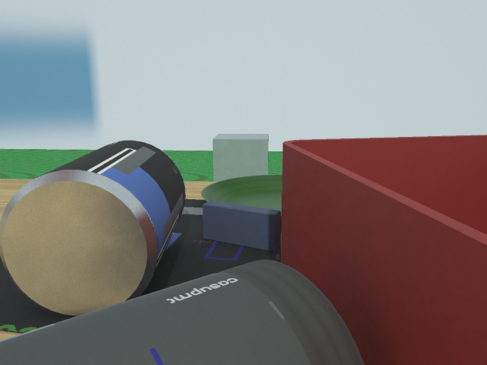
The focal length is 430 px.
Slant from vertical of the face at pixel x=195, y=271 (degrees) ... 90
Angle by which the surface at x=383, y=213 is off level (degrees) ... 90
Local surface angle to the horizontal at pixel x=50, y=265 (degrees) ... 90
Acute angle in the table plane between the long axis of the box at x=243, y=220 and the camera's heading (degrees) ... 63
